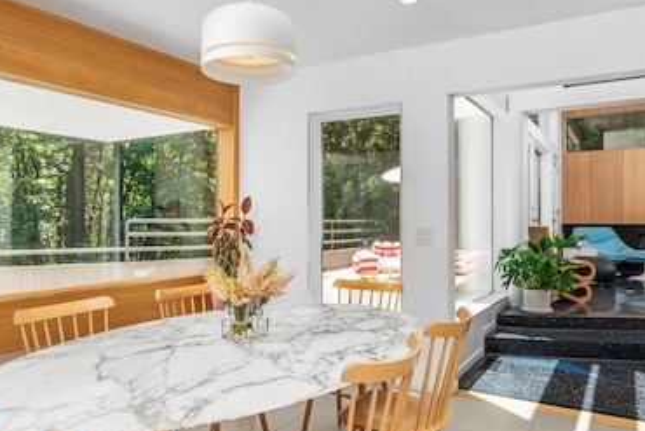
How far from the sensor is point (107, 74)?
11.9 feet

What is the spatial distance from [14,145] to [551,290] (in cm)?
524

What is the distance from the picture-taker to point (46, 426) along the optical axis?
1.28m

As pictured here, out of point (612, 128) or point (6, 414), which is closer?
point (6, 414)

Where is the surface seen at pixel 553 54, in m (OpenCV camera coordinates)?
(1.59, -1.11, 3.48)

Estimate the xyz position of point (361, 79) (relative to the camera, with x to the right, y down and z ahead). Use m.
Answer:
(0.33, -1.14, 4.22)

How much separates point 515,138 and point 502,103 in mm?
470

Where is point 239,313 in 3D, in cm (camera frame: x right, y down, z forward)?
(-36, 42, 217)

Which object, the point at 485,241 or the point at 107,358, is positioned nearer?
the point at 107,358

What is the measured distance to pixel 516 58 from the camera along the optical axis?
360cm

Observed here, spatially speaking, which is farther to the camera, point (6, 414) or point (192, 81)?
point (192, 81)

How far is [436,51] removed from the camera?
3900 millimetres

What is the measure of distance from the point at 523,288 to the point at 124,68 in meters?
4.48

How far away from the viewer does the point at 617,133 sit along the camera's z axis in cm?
854

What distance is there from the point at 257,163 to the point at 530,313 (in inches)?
129

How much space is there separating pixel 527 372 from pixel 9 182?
442 cm

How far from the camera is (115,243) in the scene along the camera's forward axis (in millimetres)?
4227

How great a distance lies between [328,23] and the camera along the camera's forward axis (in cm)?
347

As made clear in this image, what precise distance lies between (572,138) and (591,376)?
19.5 feet

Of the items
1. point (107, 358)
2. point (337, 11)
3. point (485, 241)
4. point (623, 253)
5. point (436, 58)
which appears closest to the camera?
point (107, 358)

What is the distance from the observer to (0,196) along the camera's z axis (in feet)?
11.9

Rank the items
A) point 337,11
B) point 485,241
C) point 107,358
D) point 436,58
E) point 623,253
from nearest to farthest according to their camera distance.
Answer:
point 107,358 < point 337,11 < point 436,58 < point 485,241 < point 623,253

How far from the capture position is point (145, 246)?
14.3ft
